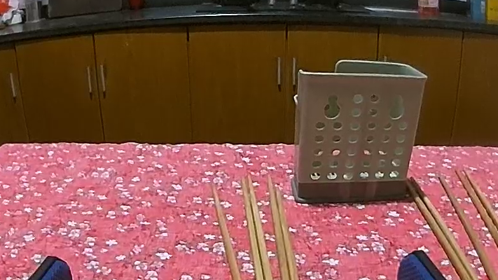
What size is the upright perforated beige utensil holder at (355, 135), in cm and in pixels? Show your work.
Real span ≈ 16.0 cm
Edge pixels: (355, 202), (363, 60)
Apparent span = √((363 − 355)² + (202 − 60)²) = 142 px
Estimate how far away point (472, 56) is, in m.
1.506
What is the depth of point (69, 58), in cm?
148.9
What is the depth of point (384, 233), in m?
0.363
